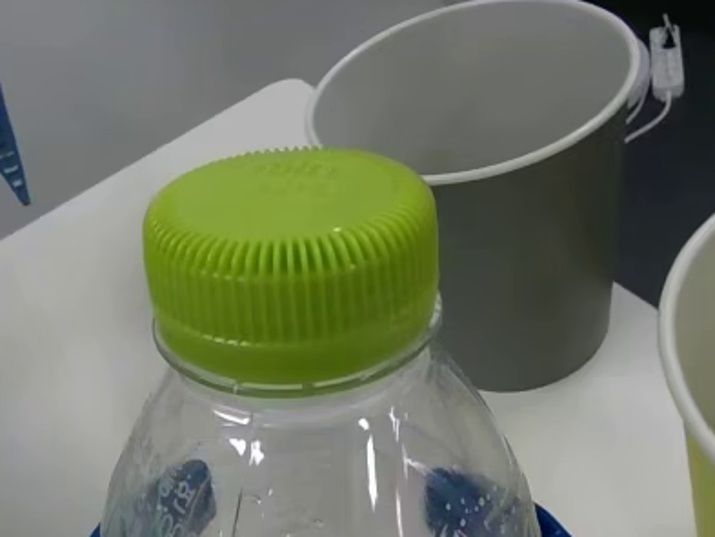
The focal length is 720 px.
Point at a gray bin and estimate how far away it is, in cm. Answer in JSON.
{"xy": [521, 137], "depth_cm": 57.3}
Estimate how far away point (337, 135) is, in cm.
50.0
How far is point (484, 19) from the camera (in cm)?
52.0
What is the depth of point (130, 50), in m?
1.741
